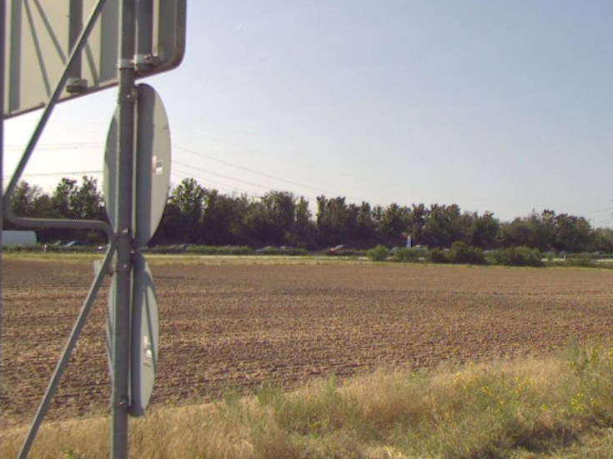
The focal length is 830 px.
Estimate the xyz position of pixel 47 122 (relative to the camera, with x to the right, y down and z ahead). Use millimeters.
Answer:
(-903, -356, 2855)

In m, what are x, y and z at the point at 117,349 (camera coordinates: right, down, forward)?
(-2.93, 1.79, 12.66)

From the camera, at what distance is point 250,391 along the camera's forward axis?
9.91 m

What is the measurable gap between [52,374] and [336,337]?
6255 mm

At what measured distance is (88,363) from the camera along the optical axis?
11444mm

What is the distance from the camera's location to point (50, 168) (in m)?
2.63

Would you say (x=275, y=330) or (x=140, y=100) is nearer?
(x=140, y=100)

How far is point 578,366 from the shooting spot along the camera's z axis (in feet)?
32.5

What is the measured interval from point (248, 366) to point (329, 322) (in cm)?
694

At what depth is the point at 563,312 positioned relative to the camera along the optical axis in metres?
25.2

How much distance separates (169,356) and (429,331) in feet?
22.9

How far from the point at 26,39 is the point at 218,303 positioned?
1945cm

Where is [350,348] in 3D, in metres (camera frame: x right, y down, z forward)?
(0.75, 1.96, 14.08)

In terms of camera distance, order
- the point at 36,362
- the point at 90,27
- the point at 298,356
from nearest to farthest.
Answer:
the point at 90,27 → the point at 36,362 → the point at 298,356

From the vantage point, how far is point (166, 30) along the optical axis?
298 centimetres

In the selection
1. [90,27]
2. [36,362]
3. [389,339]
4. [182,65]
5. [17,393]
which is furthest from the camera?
[389,339]

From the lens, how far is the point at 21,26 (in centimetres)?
280

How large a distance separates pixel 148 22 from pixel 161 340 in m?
11.4

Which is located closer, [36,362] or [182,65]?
[182,65]

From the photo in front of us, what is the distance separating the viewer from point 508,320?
71.9 feet

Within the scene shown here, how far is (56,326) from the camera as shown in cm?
1538

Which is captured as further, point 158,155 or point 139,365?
point 139,365

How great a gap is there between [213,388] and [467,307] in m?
17.1
